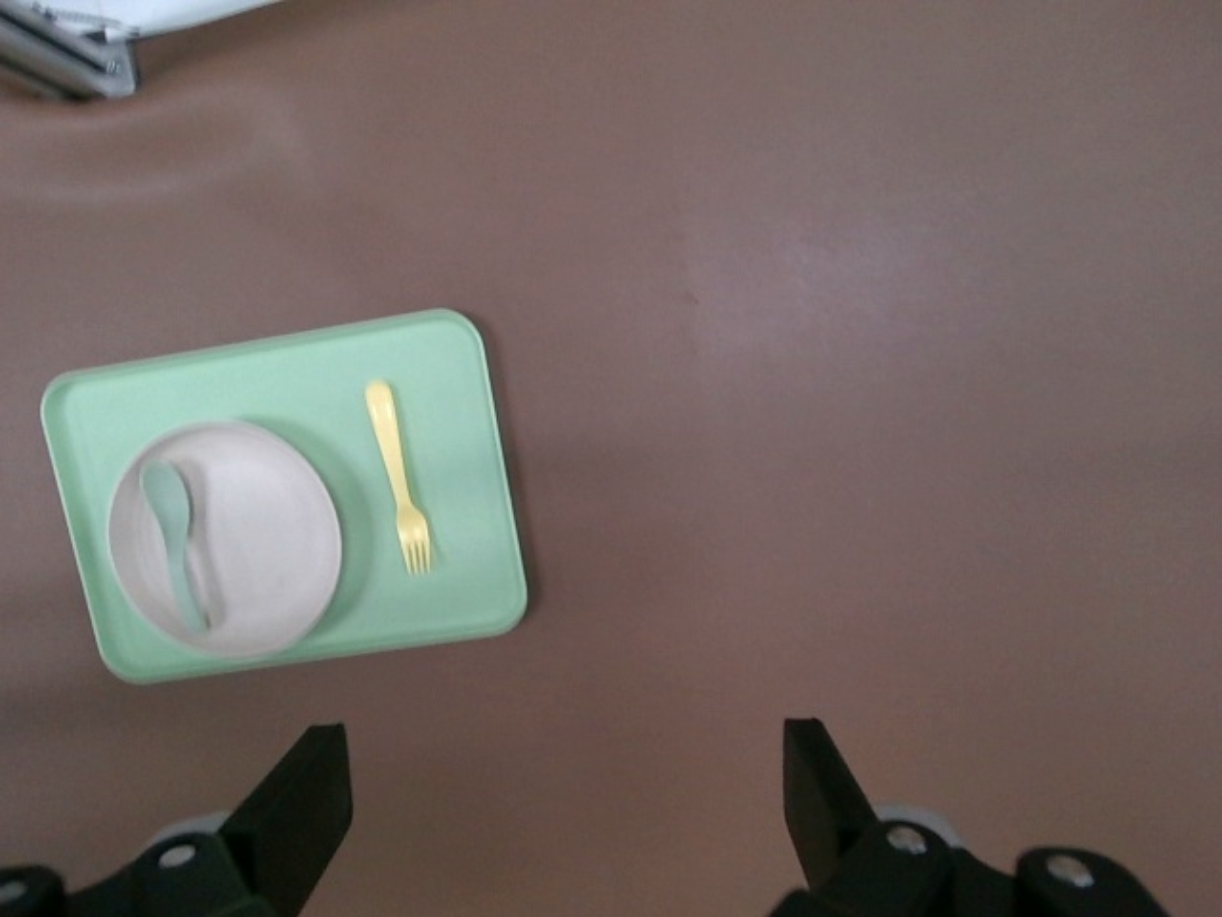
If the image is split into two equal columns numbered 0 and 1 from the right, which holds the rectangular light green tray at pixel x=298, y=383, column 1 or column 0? Column 1.
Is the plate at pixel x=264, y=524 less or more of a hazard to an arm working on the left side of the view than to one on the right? More.
